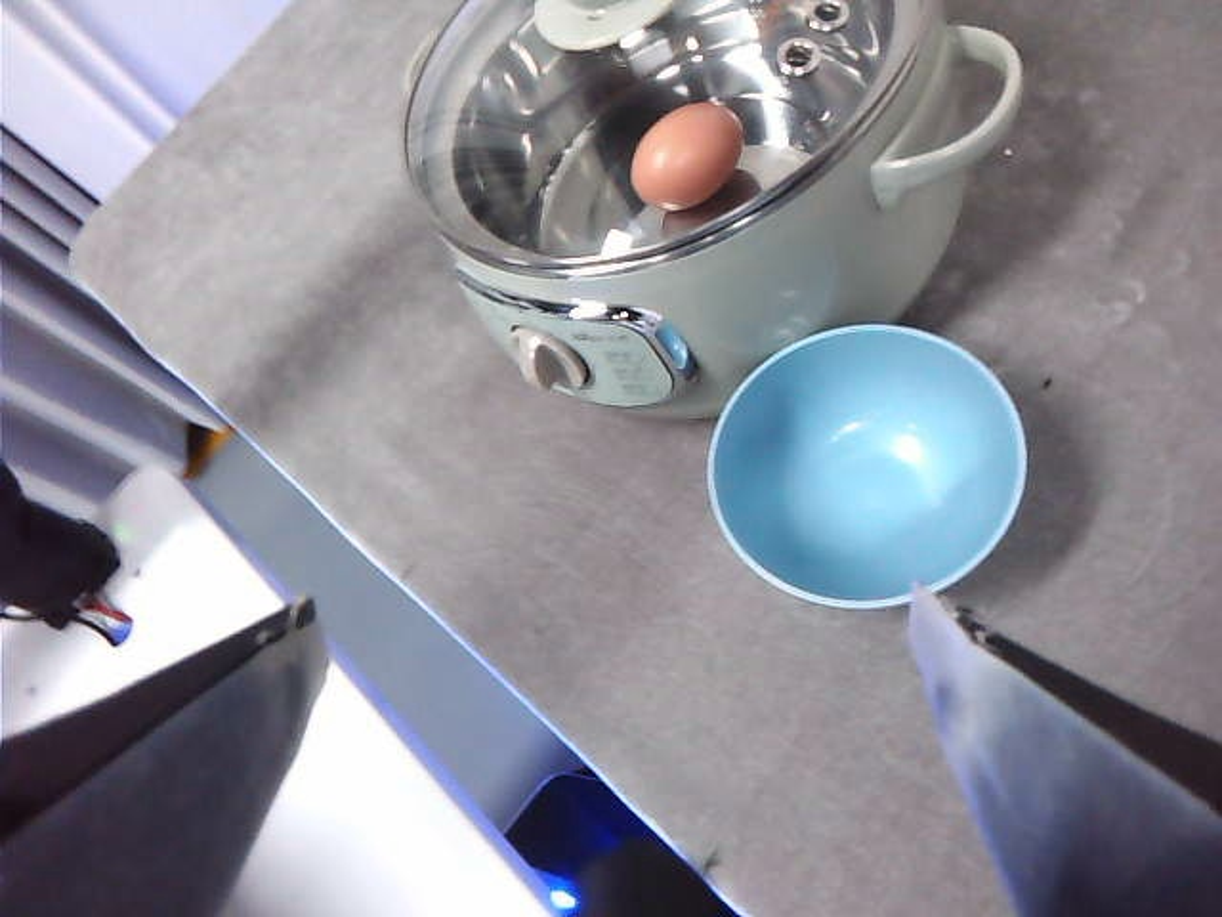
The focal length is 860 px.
How far into the scene is the egg, counting from the camera? Answer in centimetres. Tell me briefly.
=> Relative to the camera, the egg sits at a depth of 40.4 centimeters.
Compared to 4 centimeters, is the egg wider?
=> yep
Depth of the plate from the viewer? Answer in centimetres. Tell me briefly.
=> The depth of the plate is 38.8 centimeters.
